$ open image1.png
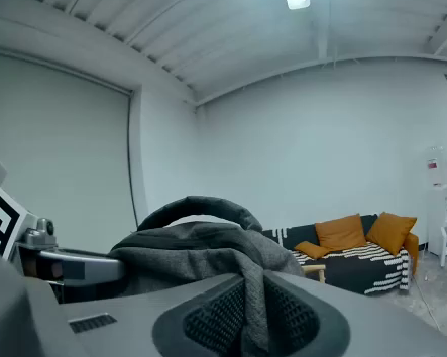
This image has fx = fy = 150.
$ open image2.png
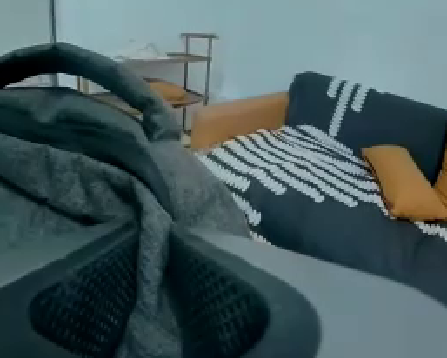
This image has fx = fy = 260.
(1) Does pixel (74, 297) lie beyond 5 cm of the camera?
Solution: yes
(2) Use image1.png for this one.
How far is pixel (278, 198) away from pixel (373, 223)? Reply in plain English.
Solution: My estimate is 143 cm.
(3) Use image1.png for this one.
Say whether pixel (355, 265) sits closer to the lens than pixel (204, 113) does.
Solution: yes
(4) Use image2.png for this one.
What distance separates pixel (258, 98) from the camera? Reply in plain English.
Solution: Around 145 cm.
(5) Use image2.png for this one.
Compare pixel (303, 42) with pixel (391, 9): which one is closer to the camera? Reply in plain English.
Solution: Pixel (391, 9) is closest.
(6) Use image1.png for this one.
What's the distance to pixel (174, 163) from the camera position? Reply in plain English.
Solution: Close to 222 cm.
